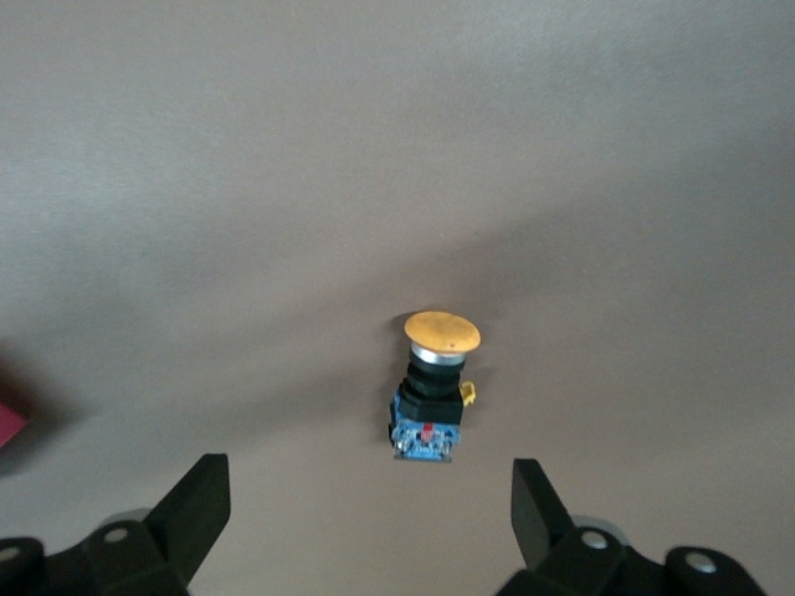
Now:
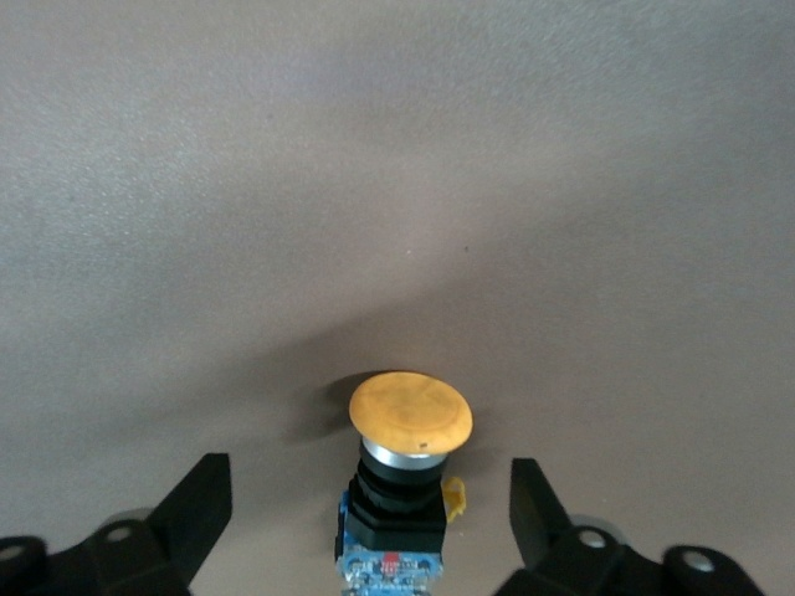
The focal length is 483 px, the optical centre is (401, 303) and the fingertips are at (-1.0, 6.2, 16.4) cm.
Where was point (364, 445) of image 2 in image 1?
[412, 350]
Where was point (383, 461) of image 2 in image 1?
[425, 359]
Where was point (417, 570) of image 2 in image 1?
[444, 438]
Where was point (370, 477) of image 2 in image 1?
[416, 371]
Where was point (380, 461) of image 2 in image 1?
[423, 359]
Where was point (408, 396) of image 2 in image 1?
[440, 322]
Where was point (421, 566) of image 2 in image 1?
[446, 435]
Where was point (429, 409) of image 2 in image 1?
[454, 329]
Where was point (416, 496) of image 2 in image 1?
[446, 384]
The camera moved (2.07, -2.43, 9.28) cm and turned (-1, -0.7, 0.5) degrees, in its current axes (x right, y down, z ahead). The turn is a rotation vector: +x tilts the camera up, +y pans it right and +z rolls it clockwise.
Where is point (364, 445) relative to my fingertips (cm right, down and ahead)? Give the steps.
In image 1: (412, 350)
Lens distortion: small
Without the rotation = (412, 350) rotated by (1, 0.7, -0.5) degrees = (418, 341)
Shift in y = 341 − 445 = -104 px
Pixels from centre = 341 − 303 = 38 px
Depth = (focal length × move down − pixels from centre × move ahead) / shift = (483 × (-2.43) − 38 × 9.28) / (-104) = (-1173.69 − 352.64) / (-104) = -1526.33 / (-104) = 14.7 cm
Right of the camera = (x − centre x) × depth / focal length = (364 − 401) × 14.7 / 483 = -1.1 cm
Down from the camera = (y − centre y) × depth / focal length = (445 − 303) × 14.7 / 483 = 4.3 cm
From the fingertips = (right, down, depth) − fingertips = (-1.1, 4.3, 14.7) − (-1.0, 6.2, 16.4) = (-0.1, -1.9, -1.7) cm
Between the fingers? no
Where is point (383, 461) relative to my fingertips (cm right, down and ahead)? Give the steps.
In image 1: (425, 359)
Lens distortion: small
Without the rotation = (425, 359) rotated by (1, 0.7, -0.5) degrees = (431, 350)
Shift in y = 350 − 461 = -111 px
Pixels from centre = 350 − 303 = 47 px
Depth = (focal length × move down − pixels from centre × move ahead) / shift = (483 × (-2.43) − 47 × 9.28) / (-111) = (-1173.69 − 436.16) / (-111) = -1609.85 / (-111) = 14.5 cm
Right of the camera = (x − centre x) × depth / focal length = (383 − 401) × 14.5 / 483 = -0.5 cm
Down from the camera = (y − centre y) × depth / focal length = (461 − 303) × 14.5 / 483 = 4.7 cm
From the fingertips = (right, down, depth) − fingertips = (-0.5, 4.7, 14.5) − (-1.0, 6.2, 16.4) = (0.5, -1.5, -1.9) cm
Between the fingers? maybe
